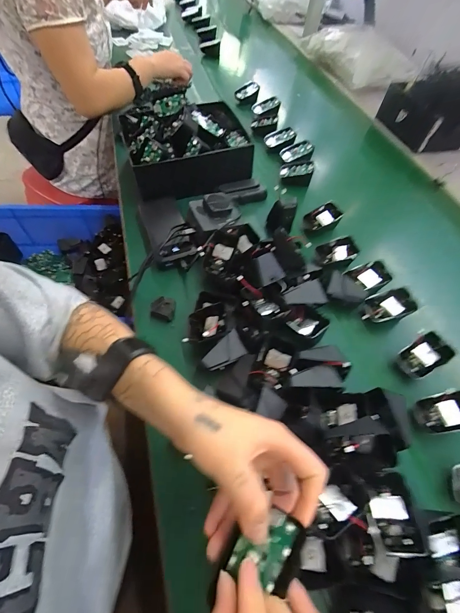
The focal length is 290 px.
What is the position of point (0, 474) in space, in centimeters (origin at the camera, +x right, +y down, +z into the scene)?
(-14.1, 10.3, 18.0)

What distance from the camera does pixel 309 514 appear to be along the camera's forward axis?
208 mm

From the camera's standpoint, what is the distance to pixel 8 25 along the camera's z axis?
1.947 ft

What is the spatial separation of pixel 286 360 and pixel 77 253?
30.16 inches

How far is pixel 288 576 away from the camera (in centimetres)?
18.5

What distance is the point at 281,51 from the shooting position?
122.1cm

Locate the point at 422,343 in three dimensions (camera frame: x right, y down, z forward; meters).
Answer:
(0.274, 0.053, 0.415)

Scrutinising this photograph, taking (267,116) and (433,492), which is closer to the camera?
(433,492)

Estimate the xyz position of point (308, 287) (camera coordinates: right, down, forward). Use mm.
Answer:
(114, -27, 422)

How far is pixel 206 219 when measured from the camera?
48.3 centimetres

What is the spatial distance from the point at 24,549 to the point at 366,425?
302 millimetres

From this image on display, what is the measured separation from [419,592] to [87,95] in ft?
3.107

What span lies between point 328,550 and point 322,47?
1368 mm

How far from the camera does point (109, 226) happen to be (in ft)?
2.765

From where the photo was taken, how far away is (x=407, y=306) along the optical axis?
1.459ft

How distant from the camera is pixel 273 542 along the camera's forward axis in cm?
19.2

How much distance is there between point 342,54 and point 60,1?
842mm

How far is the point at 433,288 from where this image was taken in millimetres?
927

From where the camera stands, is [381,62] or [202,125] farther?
[381,62]

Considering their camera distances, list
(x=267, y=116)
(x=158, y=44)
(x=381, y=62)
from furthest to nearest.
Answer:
1. (x=158, y=44)
2. (x=381, y=62)
3. (x=267, y=116)

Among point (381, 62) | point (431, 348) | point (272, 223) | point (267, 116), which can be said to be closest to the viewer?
point (431, 348)

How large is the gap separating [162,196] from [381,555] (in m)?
0.605

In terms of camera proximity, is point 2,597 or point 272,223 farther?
point 272,223
